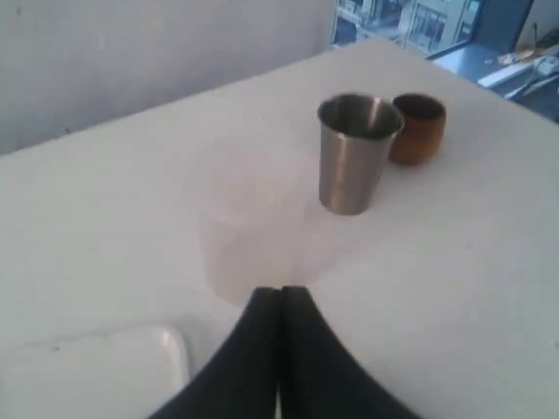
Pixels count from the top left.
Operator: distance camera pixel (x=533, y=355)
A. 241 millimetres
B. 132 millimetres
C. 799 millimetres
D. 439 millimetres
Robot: D
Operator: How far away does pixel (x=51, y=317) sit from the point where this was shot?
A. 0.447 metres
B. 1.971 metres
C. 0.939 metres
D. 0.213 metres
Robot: A
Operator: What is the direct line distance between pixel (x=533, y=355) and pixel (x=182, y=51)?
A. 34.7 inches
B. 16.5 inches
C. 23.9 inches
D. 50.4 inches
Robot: C
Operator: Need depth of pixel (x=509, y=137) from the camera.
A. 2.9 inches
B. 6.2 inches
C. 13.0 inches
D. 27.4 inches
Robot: D
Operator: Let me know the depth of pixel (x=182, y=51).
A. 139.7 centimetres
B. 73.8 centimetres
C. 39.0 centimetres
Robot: B
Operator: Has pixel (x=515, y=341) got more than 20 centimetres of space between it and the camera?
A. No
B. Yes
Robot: B
